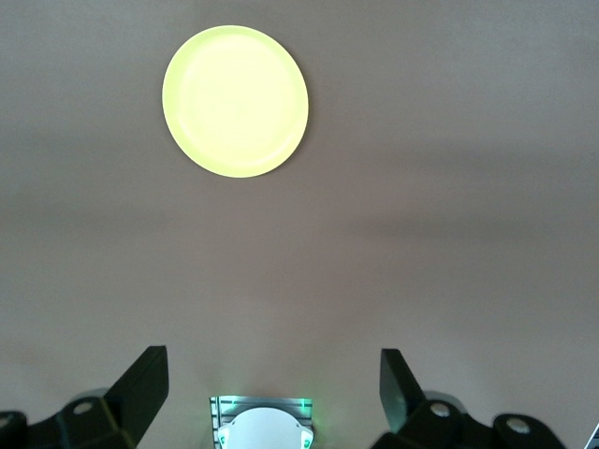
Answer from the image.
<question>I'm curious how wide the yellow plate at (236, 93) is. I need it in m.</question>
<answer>0.186 metres</answer>
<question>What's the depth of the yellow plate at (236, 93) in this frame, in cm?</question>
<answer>46.6 centimetres</answer>
